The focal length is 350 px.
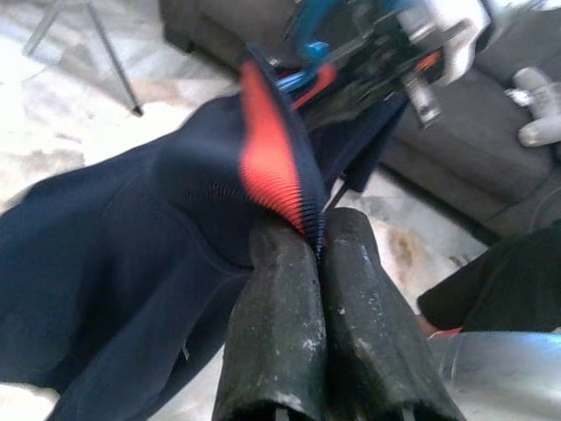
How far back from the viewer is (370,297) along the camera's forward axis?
2.40 inches

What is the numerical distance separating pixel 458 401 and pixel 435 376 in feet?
1.094

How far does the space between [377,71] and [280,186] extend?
162 millimetres

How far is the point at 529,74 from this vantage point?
4.110ft

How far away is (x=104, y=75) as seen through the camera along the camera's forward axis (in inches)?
47.58

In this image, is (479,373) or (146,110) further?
(146,110)

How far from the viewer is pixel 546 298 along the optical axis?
1.957 feet

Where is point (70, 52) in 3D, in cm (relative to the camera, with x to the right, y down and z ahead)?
(-74.0, -56.1, 122.6)

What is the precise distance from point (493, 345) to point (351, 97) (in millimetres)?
282

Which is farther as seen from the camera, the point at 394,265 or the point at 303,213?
the point at 394,265

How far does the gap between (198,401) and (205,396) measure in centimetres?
1.6

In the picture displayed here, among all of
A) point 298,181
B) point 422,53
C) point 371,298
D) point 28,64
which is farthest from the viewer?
point 28,64

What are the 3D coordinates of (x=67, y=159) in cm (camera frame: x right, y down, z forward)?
(-57.3, -14.1, 93.9)

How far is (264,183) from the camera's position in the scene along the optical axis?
8.4cm

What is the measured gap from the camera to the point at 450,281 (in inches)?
31.94

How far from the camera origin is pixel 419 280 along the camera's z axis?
1.146 metres

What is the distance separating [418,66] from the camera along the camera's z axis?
8.06 inches

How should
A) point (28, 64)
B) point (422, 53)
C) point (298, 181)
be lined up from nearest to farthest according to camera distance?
1. point (298, 181)
2. point (422, 53)
3. point (28, 64)

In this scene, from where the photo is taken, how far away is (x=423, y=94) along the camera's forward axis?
21.1 centimetres

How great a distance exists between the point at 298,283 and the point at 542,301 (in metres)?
0.718

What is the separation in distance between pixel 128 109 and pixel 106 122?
0.102 metres

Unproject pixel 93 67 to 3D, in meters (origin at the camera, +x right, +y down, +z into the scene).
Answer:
(-0.654, -0.505, 1.216)

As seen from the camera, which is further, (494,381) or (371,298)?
(494,381)
